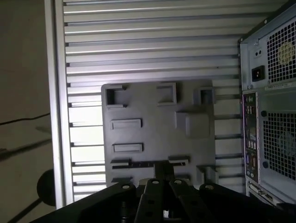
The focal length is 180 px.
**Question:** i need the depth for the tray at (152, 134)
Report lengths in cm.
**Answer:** 35.4 centimeters

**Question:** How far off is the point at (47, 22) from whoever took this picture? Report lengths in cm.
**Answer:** 35.7 centimeters

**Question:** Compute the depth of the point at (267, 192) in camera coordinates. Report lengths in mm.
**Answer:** 287 millimeters

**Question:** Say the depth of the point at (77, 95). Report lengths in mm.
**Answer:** 361 millimeters

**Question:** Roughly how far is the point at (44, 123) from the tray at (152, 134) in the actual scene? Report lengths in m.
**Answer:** 1.072 meters

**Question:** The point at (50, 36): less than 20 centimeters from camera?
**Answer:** Nope

